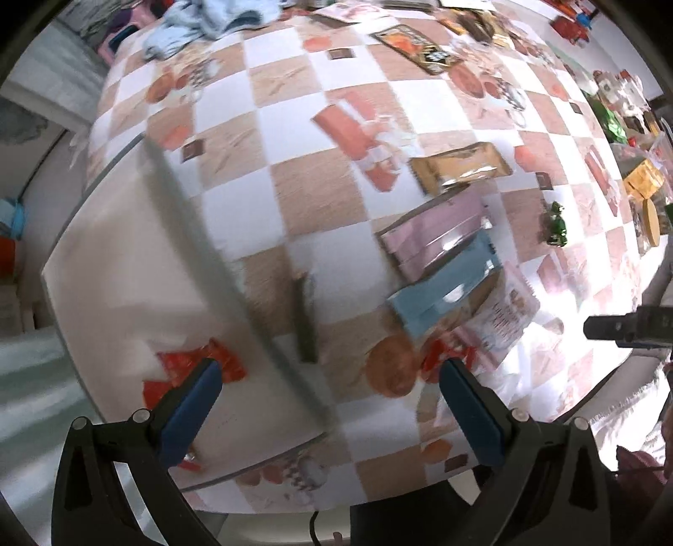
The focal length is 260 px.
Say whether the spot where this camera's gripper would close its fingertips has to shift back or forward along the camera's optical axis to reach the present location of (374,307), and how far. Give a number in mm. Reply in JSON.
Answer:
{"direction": "forward", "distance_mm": 61}

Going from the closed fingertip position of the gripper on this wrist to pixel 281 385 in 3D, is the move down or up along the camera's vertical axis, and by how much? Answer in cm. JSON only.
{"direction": "down", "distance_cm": 4.4}

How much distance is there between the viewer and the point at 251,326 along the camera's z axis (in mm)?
192

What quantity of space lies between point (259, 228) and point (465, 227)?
16.4cm

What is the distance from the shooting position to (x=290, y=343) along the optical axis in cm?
19.3

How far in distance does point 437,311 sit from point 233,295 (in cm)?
15.8

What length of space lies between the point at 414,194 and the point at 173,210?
201mm

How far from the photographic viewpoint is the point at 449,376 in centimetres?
10.2

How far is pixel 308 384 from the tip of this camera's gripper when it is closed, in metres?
0.079

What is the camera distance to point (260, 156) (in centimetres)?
18.9

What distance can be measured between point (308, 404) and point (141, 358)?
162 millimetres

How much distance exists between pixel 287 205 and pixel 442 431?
0.238 m

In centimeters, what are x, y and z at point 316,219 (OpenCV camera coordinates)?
(-1.1, -5.0, 19.0)

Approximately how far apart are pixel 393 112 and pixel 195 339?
255mm

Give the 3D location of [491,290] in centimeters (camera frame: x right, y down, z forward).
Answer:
(13.5, 0.3, 18.8)

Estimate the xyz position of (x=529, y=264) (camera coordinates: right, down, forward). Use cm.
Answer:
(18.2, -2.0, 18.6)

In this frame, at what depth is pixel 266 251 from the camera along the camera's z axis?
0.192 m

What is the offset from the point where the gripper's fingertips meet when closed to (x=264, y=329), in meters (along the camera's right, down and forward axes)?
(-0.051, -0.001, 0.062)

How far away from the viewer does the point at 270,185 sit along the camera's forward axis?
0.190m

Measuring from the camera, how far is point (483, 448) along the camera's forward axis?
62 millimetres

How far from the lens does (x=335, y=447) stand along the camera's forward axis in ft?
0.645

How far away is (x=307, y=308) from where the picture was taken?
0.193m
